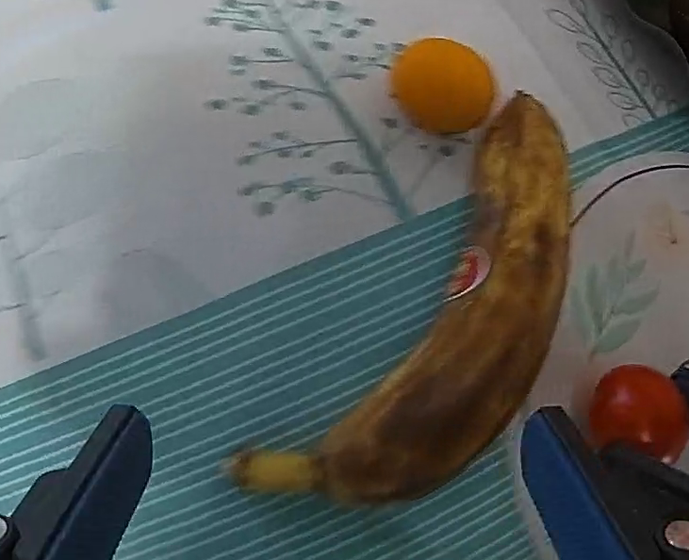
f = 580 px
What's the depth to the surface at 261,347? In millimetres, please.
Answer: Around 173 millimetres.
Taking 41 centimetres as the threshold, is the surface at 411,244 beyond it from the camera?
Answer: No
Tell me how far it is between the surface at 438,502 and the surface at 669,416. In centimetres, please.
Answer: They're about 7.5 centimetres apart.
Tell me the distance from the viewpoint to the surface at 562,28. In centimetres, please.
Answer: About 22.6 centimetres from the camera.
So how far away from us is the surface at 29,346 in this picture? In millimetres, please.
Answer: Close to 164 millimetres.
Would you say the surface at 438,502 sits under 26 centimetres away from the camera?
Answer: Yes
